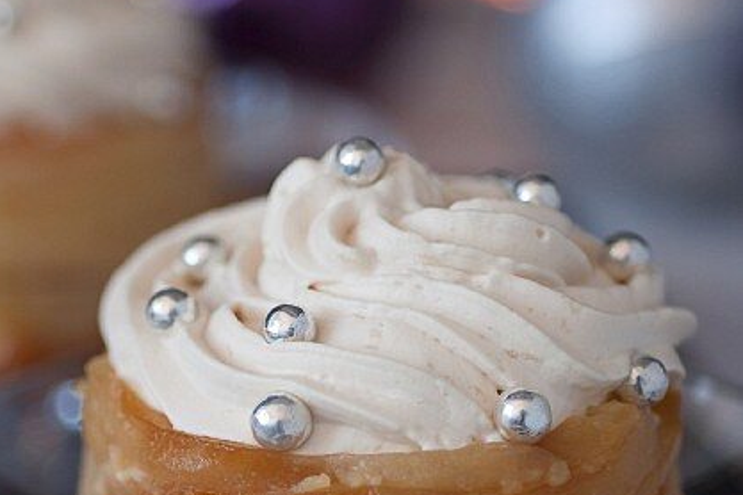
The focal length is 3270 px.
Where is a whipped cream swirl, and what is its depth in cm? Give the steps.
Position in the image: (389, 312)
Opposite edges: (100, 317), (683, 312)
Size in the image = √((683 - 100)² + (317 - 312)²) = 583 px
Actual size ≈ 6.6 cm
Distance = focal length · actual size / size in the image = 3270 · 6.6 / 583 = 37.0 cm
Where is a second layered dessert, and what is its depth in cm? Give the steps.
Position in the image: (385, 437)
Opposite edges: (86, 442), (679, 437)
Size in the image = √((679 - 86)² + (442 - 437)²) = 593 px
Actual size ≈ 6.7 cm
Distance = focal length · actual size / size in the image = 3270 · 6.7 / 593 = 36.9 cm
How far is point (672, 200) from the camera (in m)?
0.58
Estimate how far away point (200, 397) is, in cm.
37.2
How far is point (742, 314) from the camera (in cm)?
55.1
